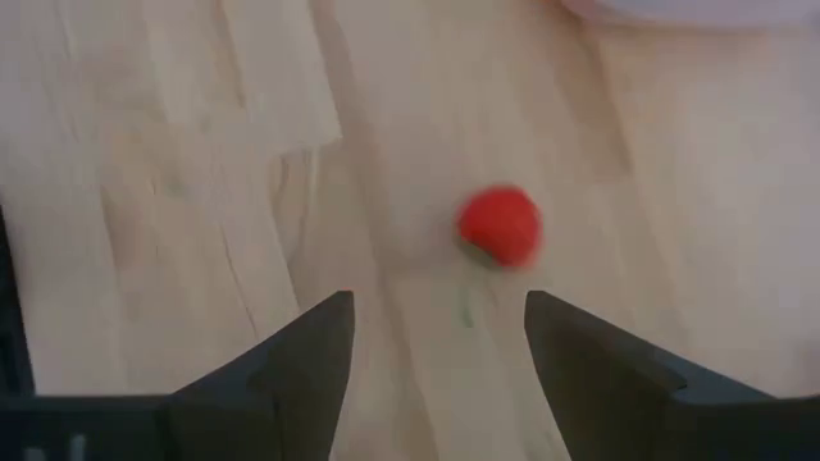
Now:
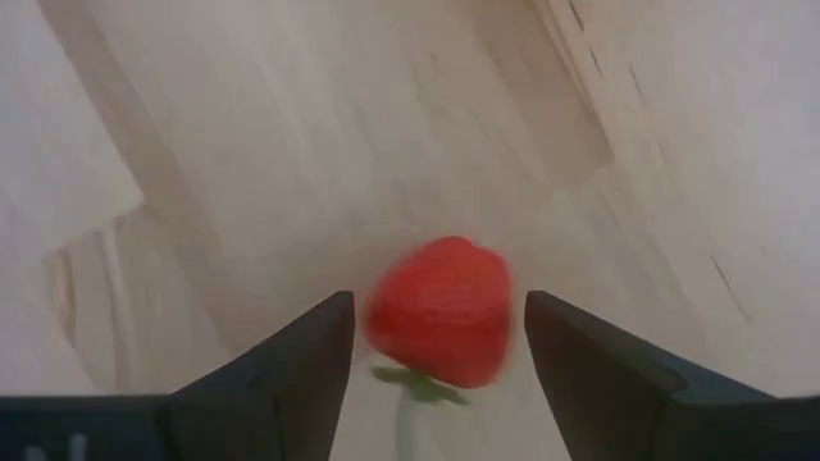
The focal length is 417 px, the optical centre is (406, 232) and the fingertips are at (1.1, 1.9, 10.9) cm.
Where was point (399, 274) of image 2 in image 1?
[482, 200]
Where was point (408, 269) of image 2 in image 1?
[487, 200]
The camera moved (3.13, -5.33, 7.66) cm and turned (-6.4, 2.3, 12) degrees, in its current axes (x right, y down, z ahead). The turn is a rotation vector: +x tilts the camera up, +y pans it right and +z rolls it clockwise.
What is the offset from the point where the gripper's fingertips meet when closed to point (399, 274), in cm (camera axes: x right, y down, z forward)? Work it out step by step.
In image 1: (482, 200)
Lens distortion: small
Corrected for the turn = (482, 200) rotated by (6.4, -2.3, -12) degrees = (453, 140)
Shift in y = 140 - 274 = -134 px
Pixels from centre = 140 - 232 = -92 px
Depth = (focal length × move down - pixels from centre × move ahead) / shift = (417 × (-5.33) - (-92) × 7.66) / (-134) = (-2222.61 - (-704.72)) / (-134) = -1517.89 / (-134) = 11.3 cm
Right of the camera = (x - centre x) × depth / focal length = (399 - 406) × 11.3 / 417 = -0.2 cm
Down from the camera = (y - centre y) × depth / focal length = (274 - 232) × 11.3 / 417 = 1.1 cm
From the fingertips = (right, down, depth) - fingertips = (-0.2, 1.1, 11.3) - (1.1, 1.9, 10.9) = (-1.3, -0.8, 0.4) cm
Is that point where the fingertips would close? maybe
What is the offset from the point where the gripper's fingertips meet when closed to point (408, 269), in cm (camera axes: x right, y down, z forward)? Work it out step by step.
In image 1: (487, 200)
Lens distortion: small
Corrected for the turn = (487, 200) rotated by (6.4, -2.3, -12) degrees = (458, 139)
Shift in y = 139 - 269 = -130 px
Pixels from centre = 139 - 232 = -93 px
Depth = (focal length × move down - pixels from centre × move ahead) / shift = (417 × (-5.33) - (-93) × 7.66) / (-130) = (-2222.61 - (-712.38)) / (-130) = -1510.23 / (-130) = 11.6 cm
Right of the camera = (x - centre x) × depth / focal length = (408 - 406) × 11.6 / 417 = 0.1 cm
Down from the camera = (y - centre y) × depth / focal length = (269 - 232) × 11.6 / 417 = 1.0 cm
From the fingertips = (right, down, depth) - fingertips = (0.1, 1.0, 11.6) - (1.1, 1.9, 10.9) = (-1.0, -0.9, 0.7) cm
Is that point where the fingertips would close? maybe
